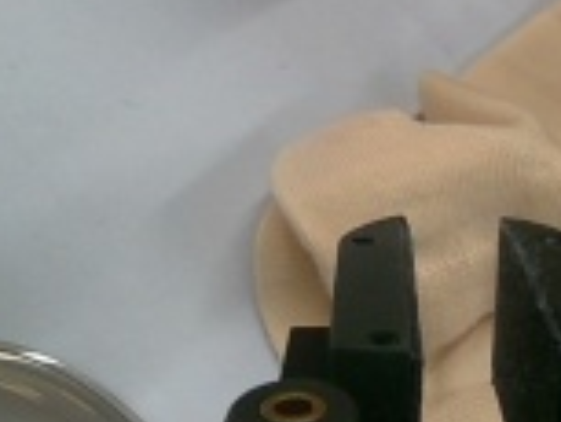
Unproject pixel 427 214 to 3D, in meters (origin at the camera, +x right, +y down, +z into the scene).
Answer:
(0.032, 0.001, 0.169)

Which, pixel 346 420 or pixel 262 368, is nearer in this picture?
pixel 346 420

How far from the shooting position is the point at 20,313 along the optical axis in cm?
15.1

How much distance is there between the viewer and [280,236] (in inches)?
6.76

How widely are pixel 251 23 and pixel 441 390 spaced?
98 millimetres

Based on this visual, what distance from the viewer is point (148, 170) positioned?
0.566ft

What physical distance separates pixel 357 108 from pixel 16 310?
0.302 feet

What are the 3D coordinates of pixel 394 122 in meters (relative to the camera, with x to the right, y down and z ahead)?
(0.027, -0.020, 0.185)

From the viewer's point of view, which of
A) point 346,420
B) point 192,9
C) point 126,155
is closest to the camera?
point 346,420

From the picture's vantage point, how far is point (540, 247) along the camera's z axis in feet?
0.306

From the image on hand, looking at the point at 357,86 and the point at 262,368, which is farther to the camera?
the point at 357,86

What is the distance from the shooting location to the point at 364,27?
210 mm

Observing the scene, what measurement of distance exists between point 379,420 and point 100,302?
9.0 centimetres

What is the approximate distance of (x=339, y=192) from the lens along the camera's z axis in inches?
6.76

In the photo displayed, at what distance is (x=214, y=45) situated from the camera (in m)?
0.192

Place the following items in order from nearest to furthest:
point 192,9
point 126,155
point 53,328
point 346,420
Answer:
point 346,420, point 53,328, point 126,155, point 192,9

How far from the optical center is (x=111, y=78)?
18.0 centimetres

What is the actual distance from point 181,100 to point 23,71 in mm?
32

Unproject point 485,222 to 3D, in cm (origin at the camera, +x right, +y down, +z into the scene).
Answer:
(4.5, 0.2, 17.0)

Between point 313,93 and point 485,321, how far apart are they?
0.068 m

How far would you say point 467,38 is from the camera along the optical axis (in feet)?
0.723

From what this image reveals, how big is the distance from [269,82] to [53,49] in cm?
4.8

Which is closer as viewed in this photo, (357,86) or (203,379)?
(203,379)
